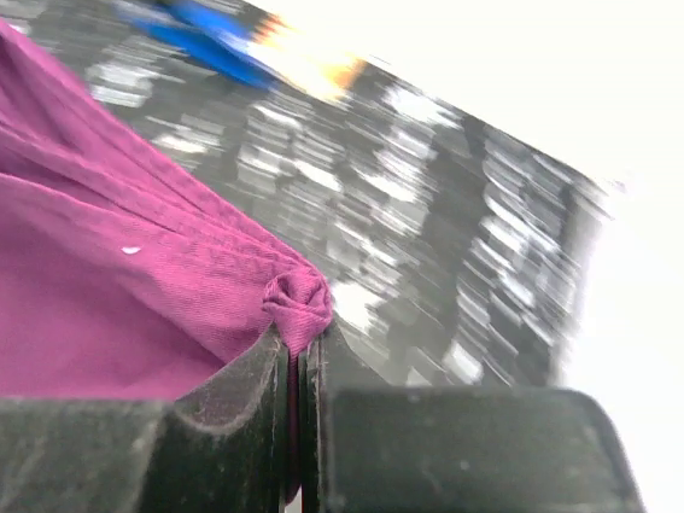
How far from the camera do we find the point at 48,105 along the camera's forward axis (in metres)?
0.236

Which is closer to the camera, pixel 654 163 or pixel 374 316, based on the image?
pixel 374 316

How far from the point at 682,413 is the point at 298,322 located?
0.461 metres

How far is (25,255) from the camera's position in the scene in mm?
222

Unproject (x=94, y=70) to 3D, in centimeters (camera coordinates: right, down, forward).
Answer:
(-24.5, -18.4, 46.1)

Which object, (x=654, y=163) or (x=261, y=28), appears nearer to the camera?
(x=261, y=28)

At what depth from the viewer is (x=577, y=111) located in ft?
1.905

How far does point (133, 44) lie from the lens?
0.484 metres

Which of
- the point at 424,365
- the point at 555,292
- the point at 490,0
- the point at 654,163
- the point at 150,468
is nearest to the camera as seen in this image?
the point at 150,468

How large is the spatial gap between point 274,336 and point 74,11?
52.1 centimetres

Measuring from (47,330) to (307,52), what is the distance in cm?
42.3

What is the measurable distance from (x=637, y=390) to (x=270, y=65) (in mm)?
508

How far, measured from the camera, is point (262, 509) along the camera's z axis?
0.067 m

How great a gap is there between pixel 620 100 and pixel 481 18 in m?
0.189

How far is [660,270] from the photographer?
0.526m

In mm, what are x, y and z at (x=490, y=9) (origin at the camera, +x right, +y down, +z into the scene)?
(155, -259, 502)

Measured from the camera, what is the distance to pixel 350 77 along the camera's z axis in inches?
21.65

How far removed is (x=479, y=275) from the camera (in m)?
0.510

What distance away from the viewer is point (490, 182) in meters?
0.558

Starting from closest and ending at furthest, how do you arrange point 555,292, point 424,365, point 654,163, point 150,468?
point 150,468, point 424,365, point 555,292, point 654,163

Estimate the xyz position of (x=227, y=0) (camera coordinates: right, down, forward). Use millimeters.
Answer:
(-131, -293, 540)

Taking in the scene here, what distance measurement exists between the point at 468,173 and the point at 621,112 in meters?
0.197

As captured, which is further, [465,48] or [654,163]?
[654,163]
